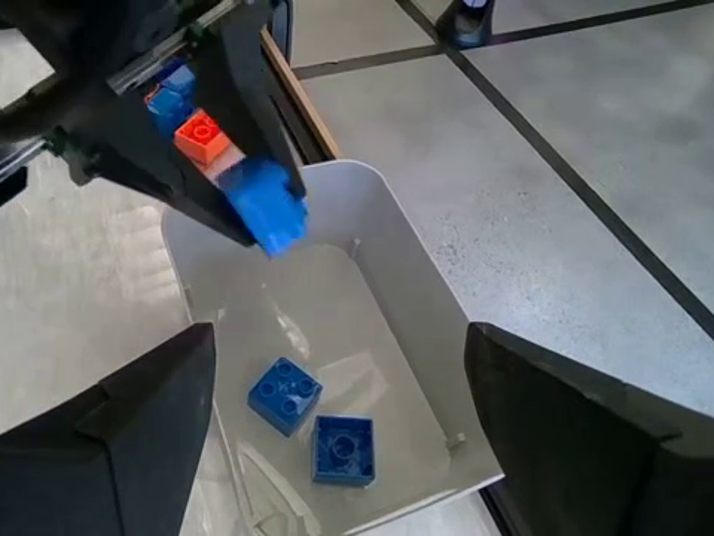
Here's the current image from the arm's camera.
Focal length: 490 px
- forward reach from the gripper tips to the block at column 267, row 209: 0.090 m
- forward reach from the gripper tips to the bin at column 411, row 283: 0.172 m
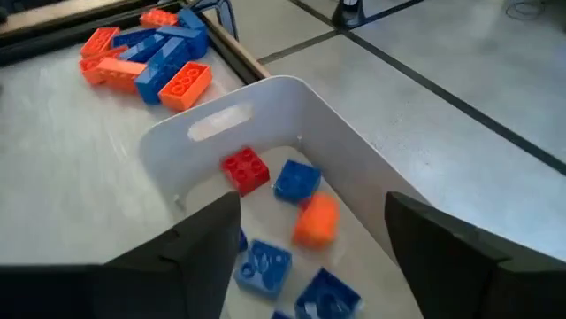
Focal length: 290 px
- forward reach from the gripper tips to the orange block at column 316, row 220: 0.083 m
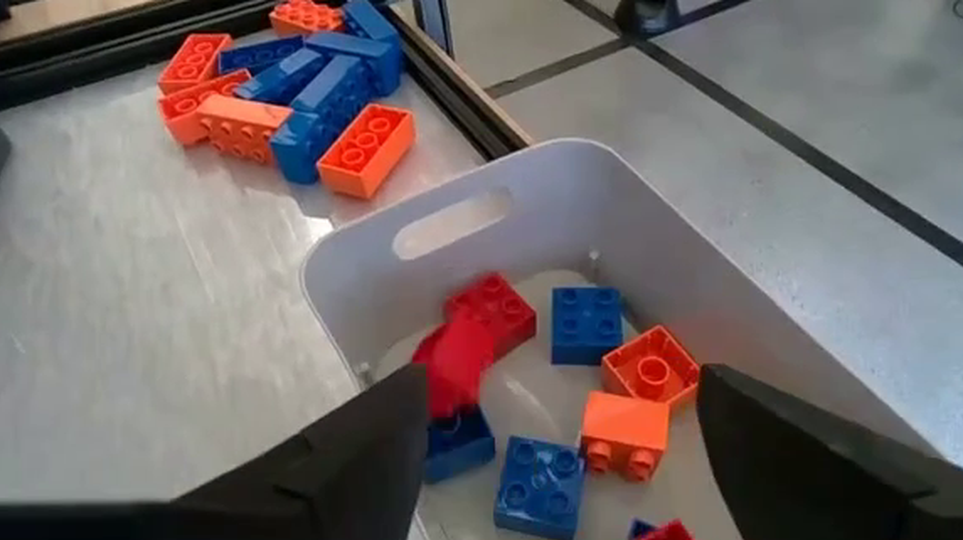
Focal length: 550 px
- forward reach from the gripper tips to the white tray at column 707, row 312: 0.102 m
